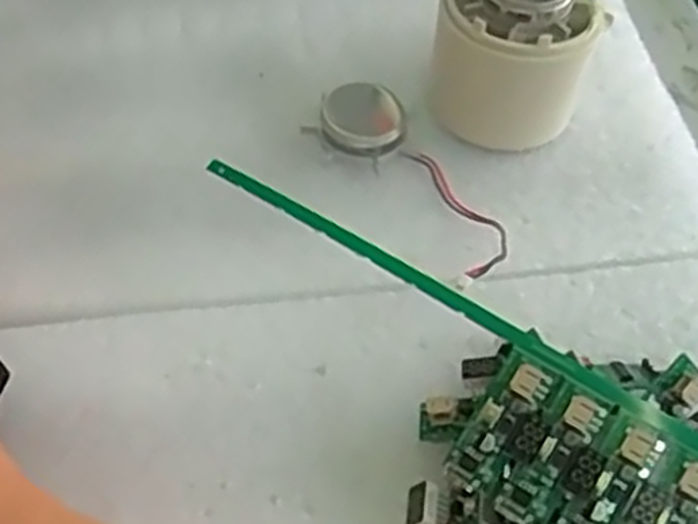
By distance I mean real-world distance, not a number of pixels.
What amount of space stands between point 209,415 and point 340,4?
0.188 metres

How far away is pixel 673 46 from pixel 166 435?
295 millimetres

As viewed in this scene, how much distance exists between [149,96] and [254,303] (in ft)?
0.340

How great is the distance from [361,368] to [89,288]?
0.295 ft

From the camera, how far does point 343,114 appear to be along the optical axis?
33.5 cm

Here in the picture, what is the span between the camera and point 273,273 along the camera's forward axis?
30.0 centimetres

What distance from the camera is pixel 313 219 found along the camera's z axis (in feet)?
0.917

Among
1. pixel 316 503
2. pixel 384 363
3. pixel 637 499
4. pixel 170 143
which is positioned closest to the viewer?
pixel 637 499

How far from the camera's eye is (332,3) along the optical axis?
0.379m

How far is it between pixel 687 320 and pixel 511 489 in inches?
3.68

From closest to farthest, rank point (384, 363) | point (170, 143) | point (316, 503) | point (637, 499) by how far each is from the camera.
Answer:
1. point (637, 499)
2. point (316, 503)
3. point (384, 363)
4. point (170, 143)

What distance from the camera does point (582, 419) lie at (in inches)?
9.62

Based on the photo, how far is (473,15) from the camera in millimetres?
307

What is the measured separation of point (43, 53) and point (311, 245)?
144 millimetres

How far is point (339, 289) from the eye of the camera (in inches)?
11.73

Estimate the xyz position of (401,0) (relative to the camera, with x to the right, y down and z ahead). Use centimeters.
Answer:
(2.2, -10.8, 37.7)

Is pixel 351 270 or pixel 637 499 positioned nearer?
pixel 637 499

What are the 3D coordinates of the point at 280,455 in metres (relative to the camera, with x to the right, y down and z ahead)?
(-0.020, 0.055, 0.267)

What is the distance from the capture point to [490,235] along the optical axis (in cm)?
31.2

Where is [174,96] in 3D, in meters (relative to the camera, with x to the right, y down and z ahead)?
(-0.066, -0.063, 0.346)

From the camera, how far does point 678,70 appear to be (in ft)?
1.374

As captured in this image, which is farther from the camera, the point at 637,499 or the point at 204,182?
the point at 204,182
